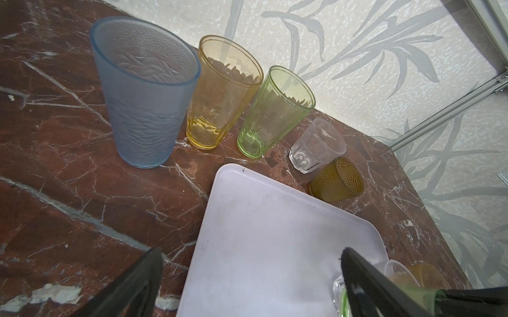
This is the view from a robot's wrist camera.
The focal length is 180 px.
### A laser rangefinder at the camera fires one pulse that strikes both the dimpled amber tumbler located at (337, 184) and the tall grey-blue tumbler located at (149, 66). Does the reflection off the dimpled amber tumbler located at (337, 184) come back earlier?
no

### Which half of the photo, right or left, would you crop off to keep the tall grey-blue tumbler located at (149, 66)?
right

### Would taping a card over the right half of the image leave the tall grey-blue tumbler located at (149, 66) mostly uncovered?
yes

